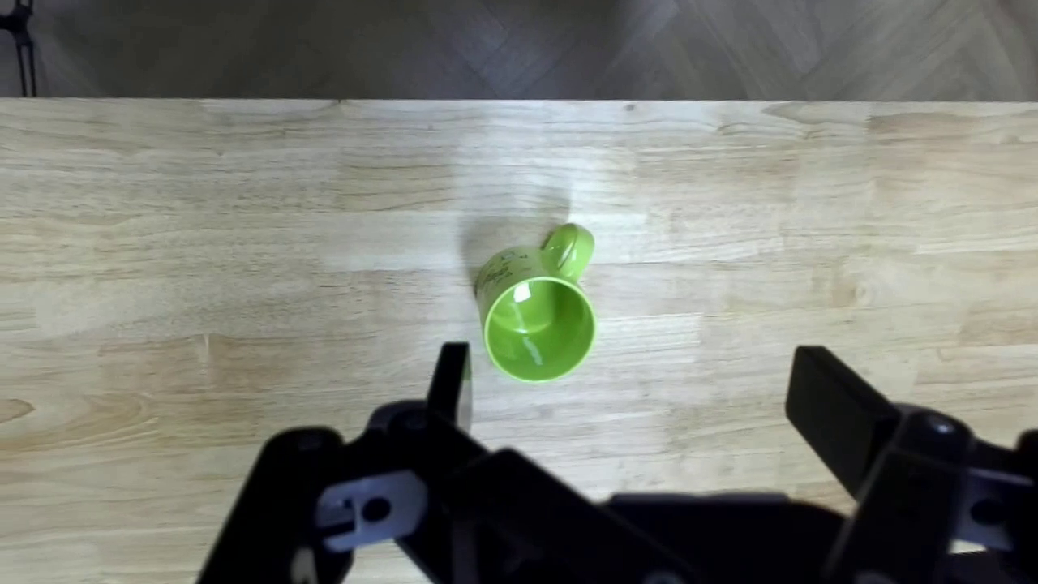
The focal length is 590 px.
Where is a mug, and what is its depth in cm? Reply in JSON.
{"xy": [539, 332], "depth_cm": 52.9}
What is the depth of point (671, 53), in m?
1.14
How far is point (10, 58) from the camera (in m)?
1.01
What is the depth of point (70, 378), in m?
0.50
